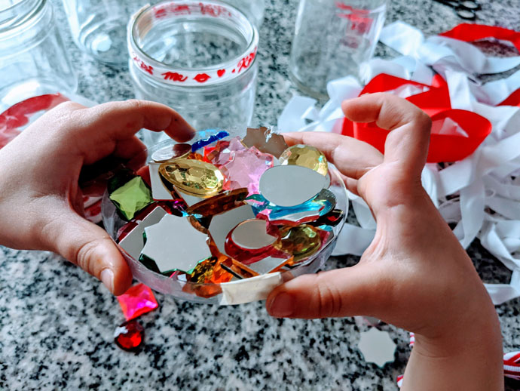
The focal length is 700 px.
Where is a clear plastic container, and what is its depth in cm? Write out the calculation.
Position in the image: (244, 284)
Edges: (124, 254), (332, 247)
Apparent size = √((332 - 124)² + (254 - 247)²) = 208 px
Real size ≈ 9.2 cm
Distance from the camera = focal length · real size / apparent size = 700 · 9.2 / 208 = 31.0 cm
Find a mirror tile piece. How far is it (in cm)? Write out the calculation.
Position in the image: (175, 244)
Edges: (146, 236), (211, 255)
Apparent size = √((211 - 146)² + (255 - 236)²) = 68 px
Real size ≈ 3.0 cm
Distance from the camera = focal length · real size / apparent size = 700 · 3.0 / 68 = 30.9 cm
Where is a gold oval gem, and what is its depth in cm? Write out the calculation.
Position in the image: (193, 177)
Edges: (159, 167), (221, 184)
Apparent size = √((221 - 159)² + (184 - 167)²) = 64 px
Real size ≈ 3.2 cm
Distance from the camera = focal length · real size / apparent size = 700 · 3.2 / 64 = 35.0 cm
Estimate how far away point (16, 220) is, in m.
0.320
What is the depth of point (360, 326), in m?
0.382
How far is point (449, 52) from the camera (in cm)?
50.6
